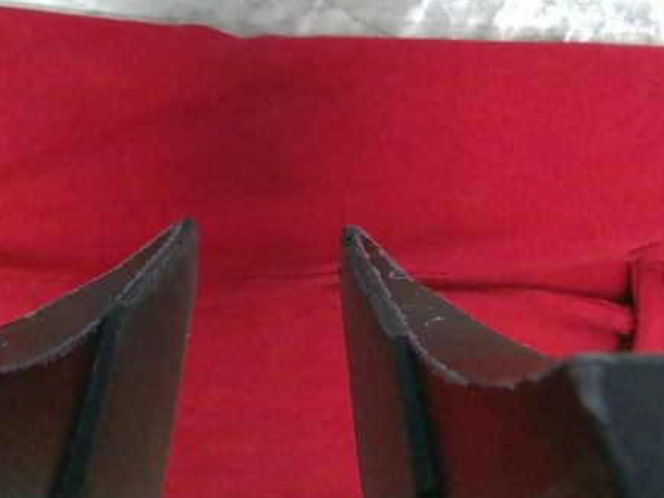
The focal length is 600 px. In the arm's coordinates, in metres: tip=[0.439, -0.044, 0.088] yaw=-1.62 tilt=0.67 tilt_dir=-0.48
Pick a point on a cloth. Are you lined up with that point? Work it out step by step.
Cloth: at (585, 192)
Spot straight below the gripper: (211, 159)
Error right in the picture: about 0.164 m
Error up in the picture: about -0.024 m
Picture right, in the arm's axes = (cos(yaw), sin(yaw)) = (cos(-1.62), sin(-1.62)) = (-0.049, -0.999)
Picture up, in the arm's axes = (-sin(yaw), cos(yaw)) = (0.999, -0.049)
Move = error right * picture right + error up * picture up = 0.164 * (-0.049, -0.999) + (-0.024) * (0.999, -0.049) = (-0.032, -0.163) m
Target = tip + move = (0.439, -0.044) + (-0.032, -0.163) = (0.407, -0.207) m
Length of the move = sqrt((-0.032)^2 + (-0.163)^2) = 0.166 m
Lined up (within 0.02 m)? 0.166 >= 0.02, so no
